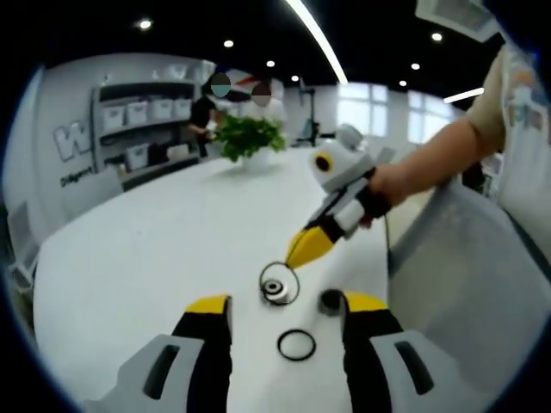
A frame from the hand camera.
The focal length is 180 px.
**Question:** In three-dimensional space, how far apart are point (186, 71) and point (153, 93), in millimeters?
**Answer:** 579 mm

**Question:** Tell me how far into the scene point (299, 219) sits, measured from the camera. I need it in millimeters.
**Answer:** 458 mm

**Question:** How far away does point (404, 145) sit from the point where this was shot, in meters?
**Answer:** 3.924 m

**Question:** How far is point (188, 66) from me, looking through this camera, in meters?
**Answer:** 1.751 m

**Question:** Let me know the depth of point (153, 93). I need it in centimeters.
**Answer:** 159.9 cm

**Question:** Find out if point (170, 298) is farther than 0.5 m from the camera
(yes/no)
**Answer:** no

